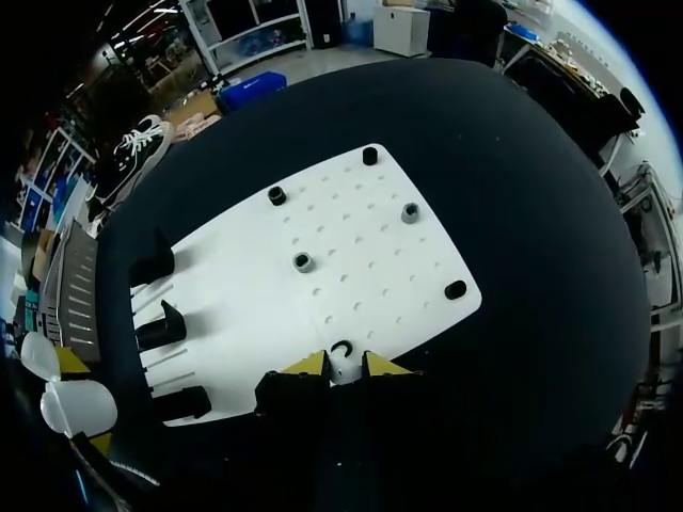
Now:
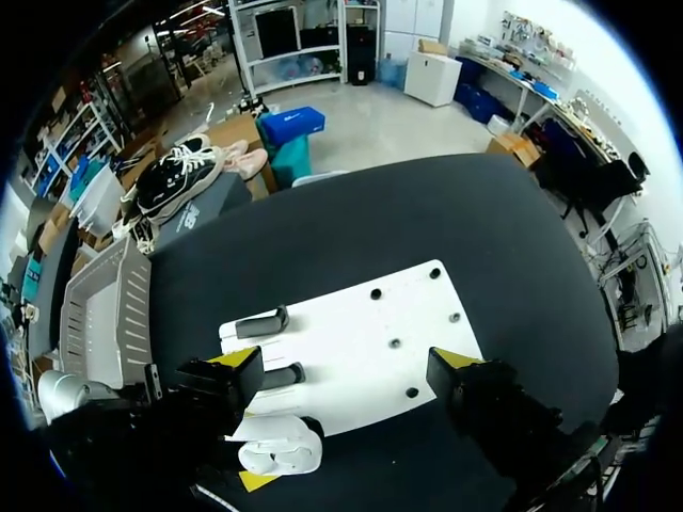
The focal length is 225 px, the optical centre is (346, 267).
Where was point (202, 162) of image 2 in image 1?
[150, 139]
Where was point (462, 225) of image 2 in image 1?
[415, 111]
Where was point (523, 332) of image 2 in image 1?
[537, 243]
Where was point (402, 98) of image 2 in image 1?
[374, 54]
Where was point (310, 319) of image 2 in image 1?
[200, 249]
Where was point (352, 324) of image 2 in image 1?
[247, 245]
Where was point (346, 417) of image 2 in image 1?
[247, 390]
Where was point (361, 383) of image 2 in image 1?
[260, 334]
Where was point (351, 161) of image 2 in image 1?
hidden
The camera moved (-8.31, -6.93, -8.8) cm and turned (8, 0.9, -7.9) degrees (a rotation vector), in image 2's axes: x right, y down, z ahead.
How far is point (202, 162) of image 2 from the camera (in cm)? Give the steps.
In image 1: (150, 139)
Lens distortion: too large to triangulate
Estimated depth ≈ 48.3 cm
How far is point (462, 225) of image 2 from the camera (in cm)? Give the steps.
In image 1: (415, 111)
Lens distortion: too large to triangulate
Estimated depth ≈ 31.0 cm
